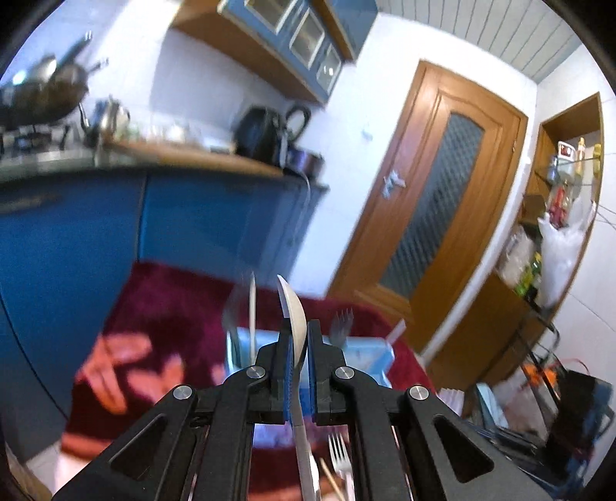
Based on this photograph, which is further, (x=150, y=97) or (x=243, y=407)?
(x=150, y=97)

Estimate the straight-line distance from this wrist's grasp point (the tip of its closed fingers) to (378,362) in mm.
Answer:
198

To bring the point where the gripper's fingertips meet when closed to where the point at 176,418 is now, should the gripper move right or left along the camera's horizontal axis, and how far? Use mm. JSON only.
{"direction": "left", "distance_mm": 38}

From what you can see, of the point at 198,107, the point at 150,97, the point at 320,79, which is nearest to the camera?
the point at 150,97

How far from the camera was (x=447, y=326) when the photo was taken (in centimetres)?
137.8

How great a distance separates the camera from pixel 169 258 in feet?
1.940

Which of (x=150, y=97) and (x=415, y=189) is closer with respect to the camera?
(x=150, y=97)

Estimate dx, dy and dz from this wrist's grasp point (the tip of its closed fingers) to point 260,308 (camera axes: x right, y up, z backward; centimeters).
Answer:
(-8.0, -5.2, -31.7)

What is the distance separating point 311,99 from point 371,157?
21.68 inches

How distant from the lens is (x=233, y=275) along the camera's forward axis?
98.9 cm

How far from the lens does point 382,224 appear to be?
4.668 ft

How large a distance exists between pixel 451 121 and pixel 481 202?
21.85 inches

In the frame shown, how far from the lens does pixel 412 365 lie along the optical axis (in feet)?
1.387

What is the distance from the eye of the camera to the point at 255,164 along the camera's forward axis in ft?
2.759

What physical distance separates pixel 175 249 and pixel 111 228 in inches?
9.16

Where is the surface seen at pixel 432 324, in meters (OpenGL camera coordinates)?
(0.905, -0.425, -1.451)

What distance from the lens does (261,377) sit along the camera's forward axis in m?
0.076

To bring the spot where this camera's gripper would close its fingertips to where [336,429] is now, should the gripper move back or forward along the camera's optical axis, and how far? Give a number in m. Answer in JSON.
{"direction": "forward", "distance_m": 0.100}

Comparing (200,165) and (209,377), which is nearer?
(209,377)

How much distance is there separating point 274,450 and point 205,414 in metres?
0.211

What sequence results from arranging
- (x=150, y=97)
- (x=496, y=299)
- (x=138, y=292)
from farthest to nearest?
(x=496, y=299)
(x=150, y=97)
(x=138, y=292)

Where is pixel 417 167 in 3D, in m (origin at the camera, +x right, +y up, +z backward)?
(0.708, 0.592, -1.253)

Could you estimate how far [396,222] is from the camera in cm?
139.1

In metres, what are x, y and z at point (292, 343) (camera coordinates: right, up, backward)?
(-0.005, -0.036, -0.103)

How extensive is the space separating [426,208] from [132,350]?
1528mm

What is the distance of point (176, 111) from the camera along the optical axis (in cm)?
79.3

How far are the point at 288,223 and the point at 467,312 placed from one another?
1249 millimetres
